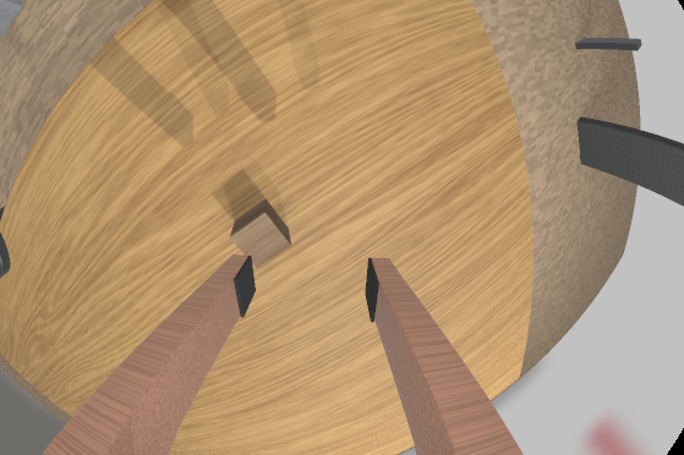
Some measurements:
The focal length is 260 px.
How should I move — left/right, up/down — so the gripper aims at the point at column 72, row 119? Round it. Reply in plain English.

Correction is 23 cm to the left and 11 cm up.

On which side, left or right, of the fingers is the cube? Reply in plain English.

From what I can see, left.

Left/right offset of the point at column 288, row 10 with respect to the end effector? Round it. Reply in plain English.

2 cm to the left or so.

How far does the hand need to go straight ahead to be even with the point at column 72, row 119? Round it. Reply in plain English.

I'd say 4 cm.

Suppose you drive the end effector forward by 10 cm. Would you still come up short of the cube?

no

